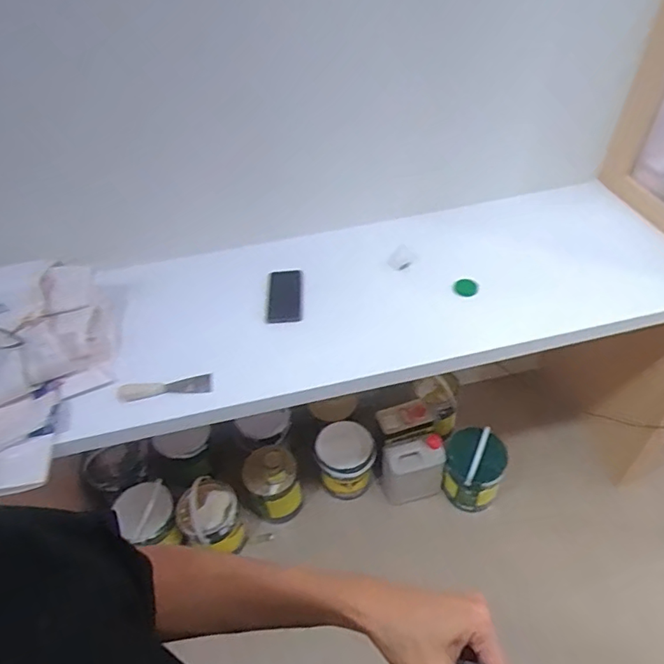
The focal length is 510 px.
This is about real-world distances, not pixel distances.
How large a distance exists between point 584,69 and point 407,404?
973 mm

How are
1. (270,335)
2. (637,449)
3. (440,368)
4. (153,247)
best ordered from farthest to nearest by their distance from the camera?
(637,449), (270,335), (153,247), (440,368)

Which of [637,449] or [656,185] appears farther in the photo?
[637,449]

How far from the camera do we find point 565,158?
52.30 inches

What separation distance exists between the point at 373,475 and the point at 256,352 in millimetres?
595

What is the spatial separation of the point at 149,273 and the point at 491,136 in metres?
0.89

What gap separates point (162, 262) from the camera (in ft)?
3.88

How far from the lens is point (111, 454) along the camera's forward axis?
1.39 metres

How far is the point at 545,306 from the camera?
114.4cm

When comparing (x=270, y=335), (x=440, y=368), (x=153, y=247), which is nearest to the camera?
(x=440, y=368)

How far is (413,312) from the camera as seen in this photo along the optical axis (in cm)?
119.7

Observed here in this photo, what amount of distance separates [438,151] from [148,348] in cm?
82.2

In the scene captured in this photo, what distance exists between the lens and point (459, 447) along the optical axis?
1483 millimetres

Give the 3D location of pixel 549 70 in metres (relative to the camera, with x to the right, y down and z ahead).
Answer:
(0.500, -0.601, 1.165)

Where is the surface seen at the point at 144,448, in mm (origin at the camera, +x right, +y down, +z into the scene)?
(-524, 326, 1422)

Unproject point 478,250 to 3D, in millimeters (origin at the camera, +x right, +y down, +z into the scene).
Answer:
(329, -184, 1141)

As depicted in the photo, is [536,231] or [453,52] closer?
[453,52]

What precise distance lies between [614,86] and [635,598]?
1314mm

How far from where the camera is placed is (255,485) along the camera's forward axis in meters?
1.39

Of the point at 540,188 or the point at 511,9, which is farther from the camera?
the point at 540,188

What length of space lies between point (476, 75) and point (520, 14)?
5.35 inches

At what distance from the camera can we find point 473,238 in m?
1.14

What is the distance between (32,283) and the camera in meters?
1.02
